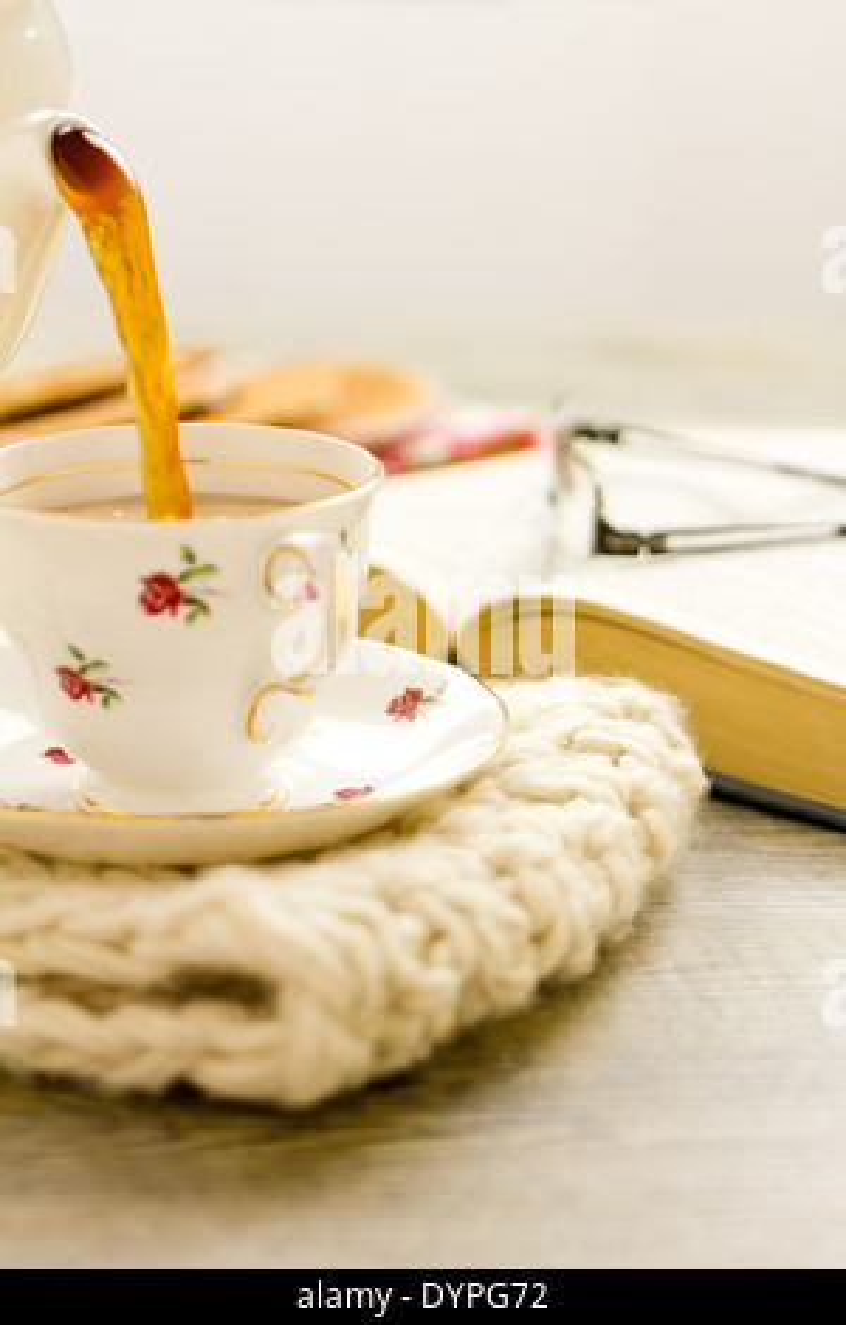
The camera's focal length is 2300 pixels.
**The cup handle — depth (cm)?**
~50 centimetres

